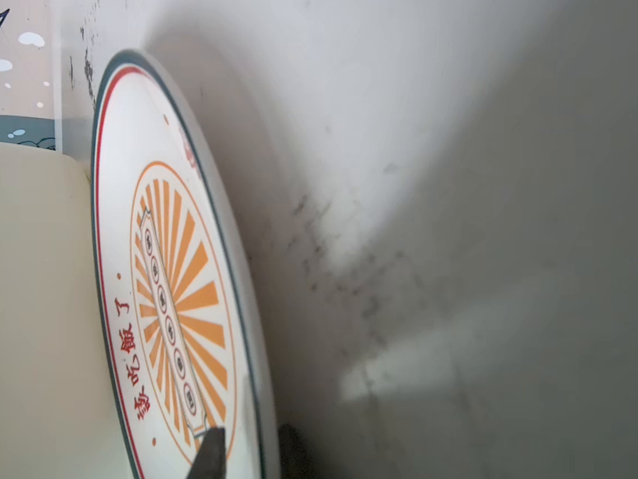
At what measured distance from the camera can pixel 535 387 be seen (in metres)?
0.05

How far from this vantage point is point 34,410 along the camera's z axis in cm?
16.3

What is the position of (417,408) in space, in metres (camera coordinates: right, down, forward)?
(0.015, 0.025, 0.066)

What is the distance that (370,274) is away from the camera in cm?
6.9

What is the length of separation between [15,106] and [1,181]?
1.117 feet

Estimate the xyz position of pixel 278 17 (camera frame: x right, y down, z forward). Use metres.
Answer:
(-0.009, -0.043, 0.076)

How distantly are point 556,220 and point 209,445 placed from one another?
77mm

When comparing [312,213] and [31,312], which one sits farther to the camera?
[31,312]

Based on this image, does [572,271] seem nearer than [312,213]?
Yes

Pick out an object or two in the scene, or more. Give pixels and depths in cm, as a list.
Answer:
- orange sunburst plate [175, 294]: 13.3 cm

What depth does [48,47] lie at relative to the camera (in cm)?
40.9

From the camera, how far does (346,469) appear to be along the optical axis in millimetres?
81

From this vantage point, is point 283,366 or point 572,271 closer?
point 572,271

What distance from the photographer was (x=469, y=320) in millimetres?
57

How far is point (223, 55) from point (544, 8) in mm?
74

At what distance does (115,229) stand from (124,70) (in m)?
0.09

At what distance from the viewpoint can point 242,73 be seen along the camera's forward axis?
0.294 ft

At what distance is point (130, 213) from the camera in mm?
161
